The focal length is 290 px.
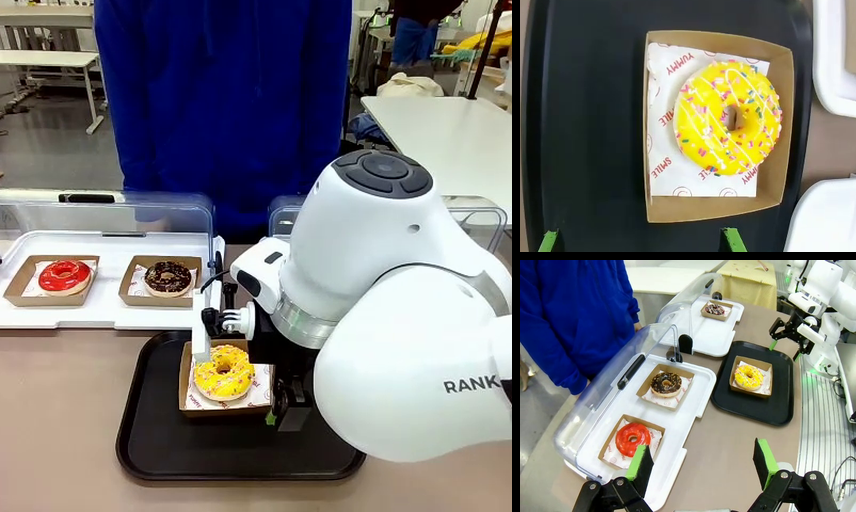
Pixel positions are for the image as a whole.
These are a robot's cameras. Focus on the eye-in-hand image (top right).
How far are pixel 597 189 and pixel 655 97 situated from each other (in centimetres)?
9.0

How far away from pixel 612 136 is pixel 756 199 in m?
0.145

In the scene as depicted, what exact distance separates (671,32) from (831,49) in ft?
0.663

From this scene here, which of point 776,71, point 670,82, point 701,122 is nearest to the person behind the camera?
point 701,122

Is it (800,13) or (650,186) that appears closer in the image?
(650,186)

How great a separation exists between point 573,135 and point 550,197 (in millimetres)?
57

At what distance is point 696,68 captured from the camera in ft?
0.780

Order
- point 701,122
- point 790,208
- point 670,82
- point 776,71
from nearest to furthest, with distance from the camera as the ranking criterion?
point 701,122, point 670,82, point 776,71, point 790,208

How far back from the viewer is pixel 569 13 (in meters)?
0.204

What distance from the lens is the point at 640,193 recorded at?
0.241 metres

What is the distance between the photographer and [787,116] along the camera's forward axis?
249mm

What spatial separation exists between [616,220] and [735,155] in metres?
0.117

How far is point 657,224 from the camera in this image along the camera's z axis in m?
0.250

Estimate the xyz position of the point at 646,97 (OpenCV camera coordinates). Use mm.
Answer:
(-31, -21, 213)

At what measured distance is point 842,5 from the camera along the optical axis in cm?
30.2

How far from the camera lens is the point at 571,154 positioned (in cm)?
21.7

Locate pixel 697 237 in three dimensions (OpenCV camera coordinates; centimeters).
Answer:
(1.0, 10.8, 26.6)

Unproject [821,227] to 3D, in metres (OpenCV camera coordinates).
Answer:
(0.172, 0.125, 0.321)

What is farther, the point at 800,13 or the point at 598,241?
the point at 800,13

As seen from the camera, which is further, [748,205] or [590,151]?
[748,205]

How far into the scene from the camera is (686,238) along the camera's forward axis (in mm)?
262

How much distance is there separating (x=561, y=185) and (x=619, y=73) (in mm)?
104

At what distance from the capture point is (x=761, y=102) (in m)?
0.224
